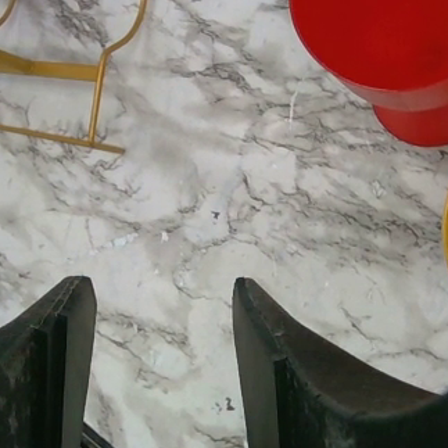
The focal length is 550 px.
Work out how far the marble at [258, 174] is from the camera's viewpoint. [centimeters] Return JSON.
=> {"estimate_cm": 38.5}
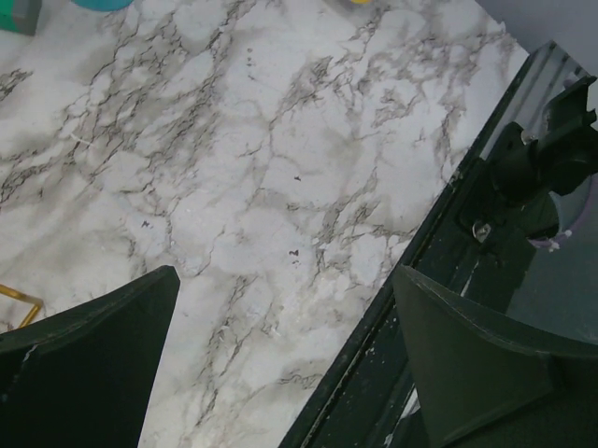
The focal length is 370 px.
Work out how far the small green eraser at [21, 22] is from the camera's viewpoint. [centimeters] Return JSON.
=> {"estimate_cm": 31.7}
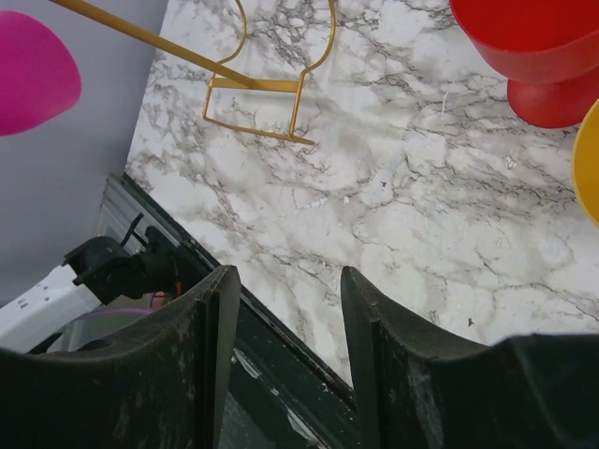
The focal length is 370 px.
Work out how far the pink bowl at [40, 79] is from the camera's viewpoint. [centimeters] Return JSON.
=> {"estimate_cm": 25.9}
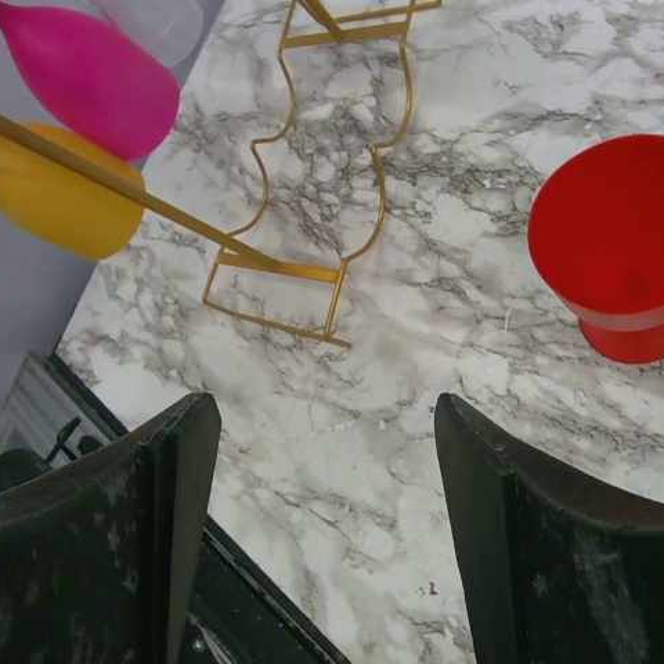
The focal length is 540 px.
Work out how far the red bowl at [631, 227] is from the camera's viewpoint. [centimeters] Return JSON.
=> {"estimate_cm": 26.9}
